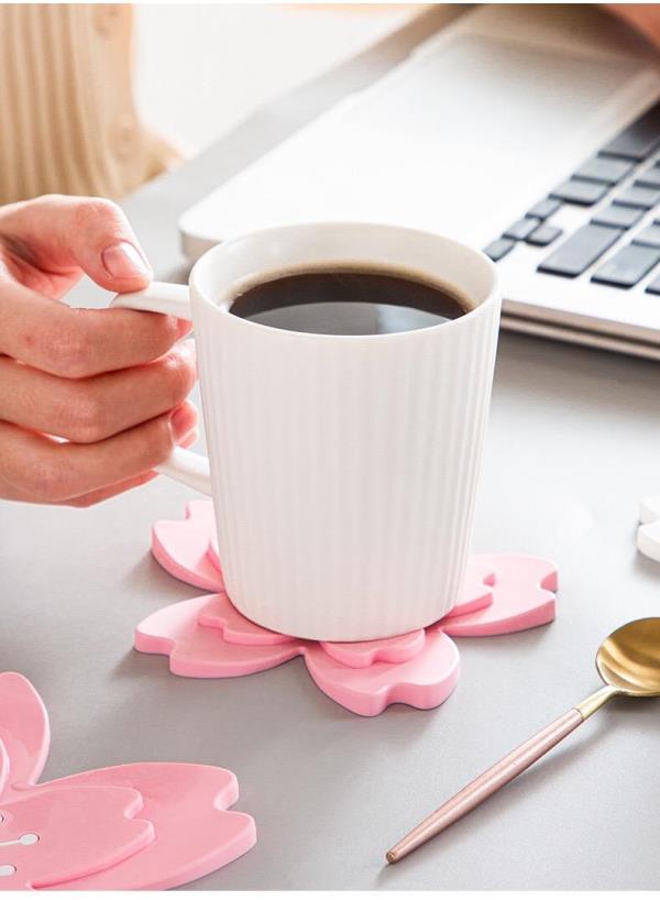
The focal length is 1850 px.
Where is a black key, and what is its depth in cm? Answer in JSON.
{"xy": [580, 251], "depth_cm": 68.1}
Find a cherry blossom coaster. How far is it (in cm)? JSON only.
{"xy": [337, 662], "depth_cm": 51.4}
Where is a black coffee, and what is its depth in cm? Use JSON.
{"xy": [348, 303], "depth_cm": 51.8}
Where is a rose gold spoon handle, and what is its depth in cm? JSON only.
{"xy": [498, 775], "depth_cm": 47.4}
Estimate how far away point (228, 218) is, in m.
0.72
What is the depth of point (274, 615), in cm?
51.9
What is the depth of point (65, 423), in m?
0.53
